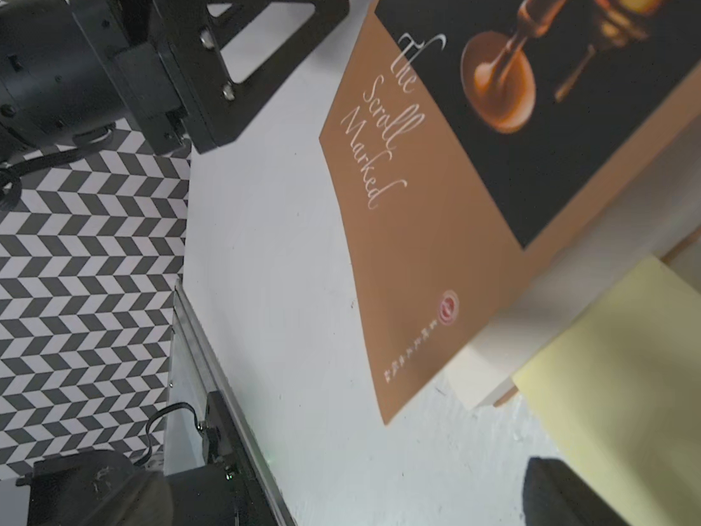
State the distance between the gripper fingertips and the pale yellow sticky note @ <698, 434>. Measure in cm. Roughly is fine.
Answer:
9 centimetres
